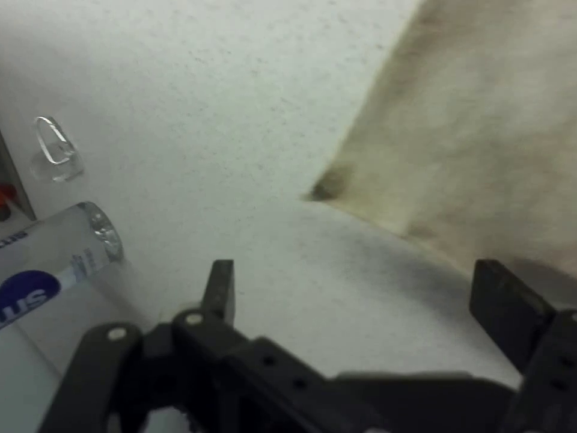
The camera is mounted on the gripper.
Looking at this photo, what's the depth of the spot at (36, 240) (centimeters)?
41.8 centimeters

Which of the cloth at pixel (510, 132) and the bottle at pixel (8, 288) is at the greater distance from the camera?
the bottle

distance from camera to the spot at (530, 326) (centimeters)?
12.9 centimeters

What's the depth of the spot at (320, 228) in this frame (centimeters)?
25.0 centimeters

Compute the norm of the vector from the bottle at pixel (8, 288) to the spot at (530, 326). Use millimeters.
413 millimeters

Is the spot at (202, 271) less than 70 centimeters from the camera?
yes

